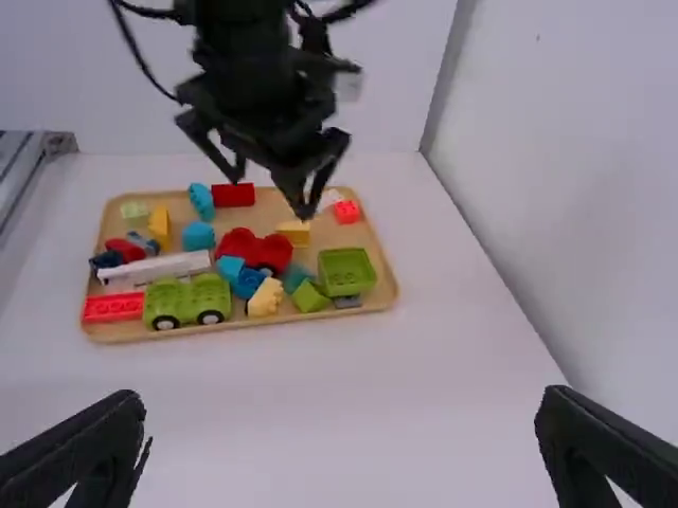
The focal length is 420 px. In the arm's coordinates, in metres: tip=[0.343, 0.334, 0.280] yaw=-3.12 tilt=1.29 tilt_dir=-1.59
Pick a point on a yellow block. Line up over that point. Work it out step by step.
Yellow block: at (264, 300)
Spot straight below the gripper: below the image
Gap right in the image ~ -0.057 m
Gap up in the image ~ 0.282 m
Image right, in the arm's axes = (cos(yaw), sin(yaw)) = (cos(-3.12), sin(-3.12)) = (-1.000, -0.022)
Image up, in the arm's axes = (-sin(yaw), cos(yaw)) = (0.022, -1.000)
Move = gap right * image right + gap up * image up = -0.057 * (-1.000, -0.022) + 0.282 * (0.022, -1.000) = (0.063, -0.281) m
New position = tip + move = (0.343, 0.334) + (0.063, -0.281) = (0.406, 0.053) m
Distance to move = sqrt(0.063**2 + (-0.281)**2) = 0.288 m
Lined up to begin with (within 0.02 m)? 0.288 >= 0.02, so no
